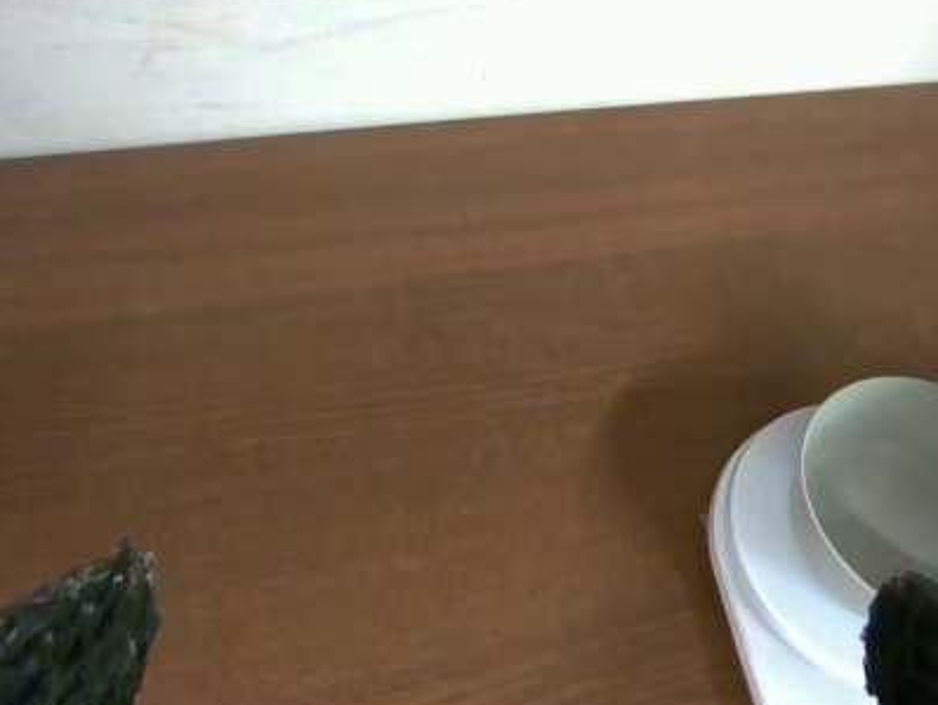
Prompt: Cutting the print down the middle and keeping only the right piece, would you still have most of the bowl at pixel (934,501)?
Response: yes

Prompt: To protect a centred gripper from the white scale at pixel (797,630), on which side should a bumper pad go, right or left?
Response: right

